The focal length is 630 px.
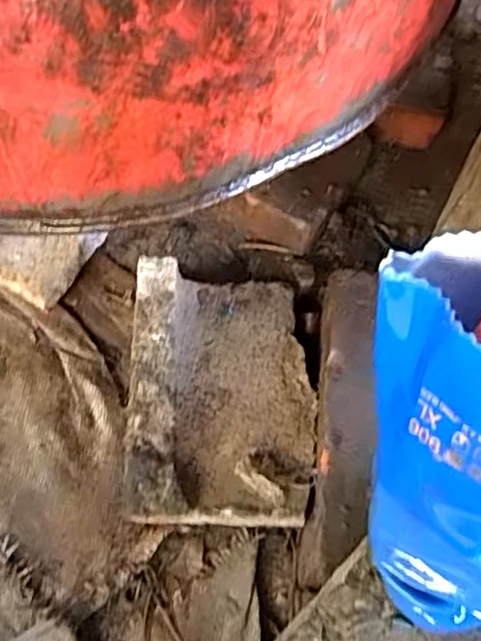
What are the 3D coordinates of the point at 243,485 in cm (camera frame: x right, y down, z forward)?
(0.2, 11.4, 43.5)

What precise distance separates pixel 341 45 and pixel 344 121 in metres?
0.07

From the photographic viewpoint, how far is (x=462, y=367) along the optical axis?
0.849 ft

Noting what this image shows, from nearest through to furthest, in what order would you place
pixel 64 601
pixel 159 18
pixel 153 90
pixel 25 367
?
pixel 159 18 < pixel 153 90 < pixel 64 601 < pixel 25 367

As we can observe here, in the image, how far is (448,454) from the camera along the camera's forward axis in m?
0.27

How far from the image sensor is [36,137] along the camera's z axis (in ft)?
0.88

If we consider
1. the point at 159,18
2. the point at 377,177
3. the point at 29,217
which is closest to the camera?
the point at 159,18

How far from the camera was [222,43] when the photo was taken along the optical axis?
0.25m

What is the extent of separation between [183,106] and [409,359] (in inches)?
5.73

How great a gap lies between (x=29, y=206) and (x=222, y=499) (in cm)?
23.5

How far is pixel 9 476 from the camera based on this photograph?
456mm

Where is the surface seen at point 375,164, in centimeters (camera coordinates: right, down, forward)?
(12.2, -14.3, 59.4)

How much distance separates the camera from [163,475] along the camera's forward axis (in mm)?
424

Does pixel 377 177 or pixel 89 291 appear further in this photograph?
pixel 377 177

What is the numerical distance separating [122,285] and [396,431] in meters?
0.30

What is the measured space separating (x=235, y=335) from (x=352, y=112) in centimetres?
19.3

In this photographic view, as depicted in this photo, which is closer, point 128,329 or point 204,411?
point 204,411

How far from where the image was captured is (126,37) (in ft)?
0.78

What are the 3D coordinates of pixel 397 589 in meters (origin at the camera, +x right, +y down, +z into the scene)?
(0.083, 0.143, 0.341)

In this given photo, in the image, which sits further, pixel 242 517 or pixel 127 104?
pixel 242 517

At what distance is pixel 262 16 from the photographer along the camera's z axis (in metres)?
0.25

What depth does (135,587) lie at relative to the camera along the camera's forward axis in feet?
1.41

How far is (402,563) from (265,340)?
0.664ft
